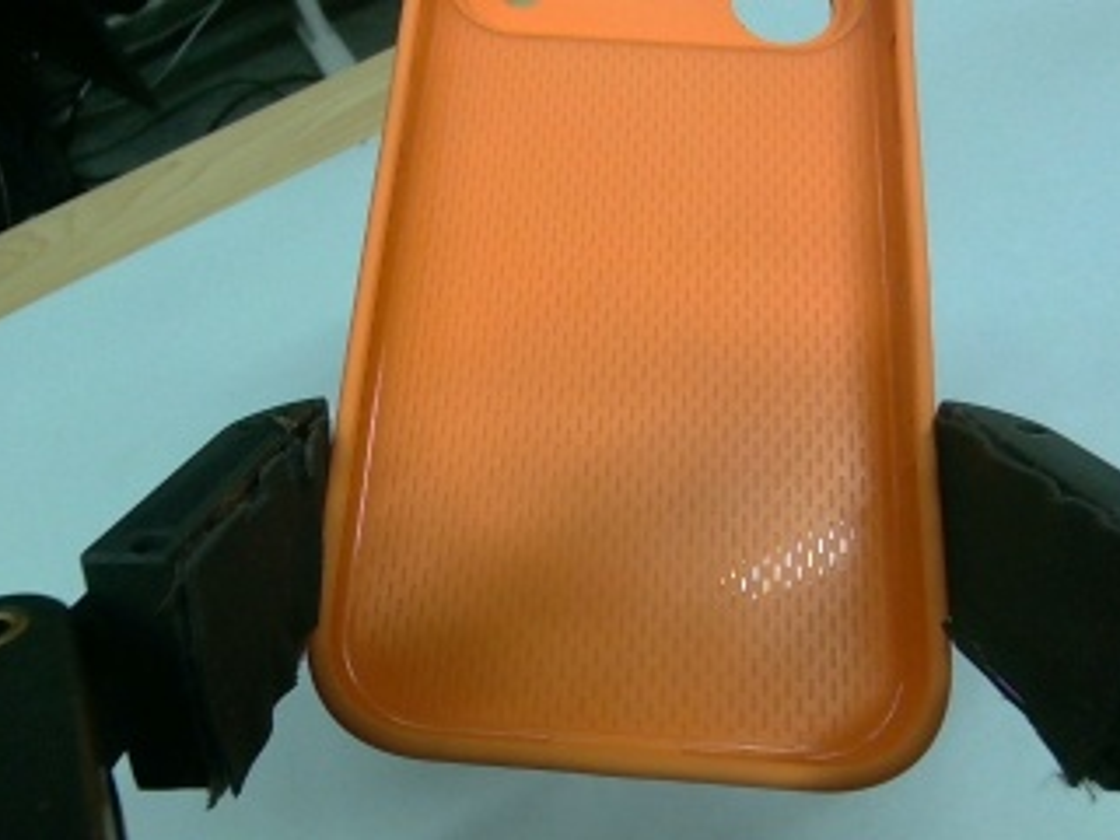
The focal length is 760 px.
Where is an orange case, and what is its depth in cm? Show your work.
Pixel: (635, 565)
Endpoints: (344, 393), (929, 393)
Size in the image = 929 − 344 = 585 px
True size ≈ 6.7 cm
Depth = focal length × true size / size in the image = 760 × 6.7 / 585 = 8.7 cm
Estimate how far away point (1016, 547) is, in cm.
7.0
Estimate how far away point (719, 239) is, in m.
0.097
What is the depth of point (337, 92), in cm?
39.0
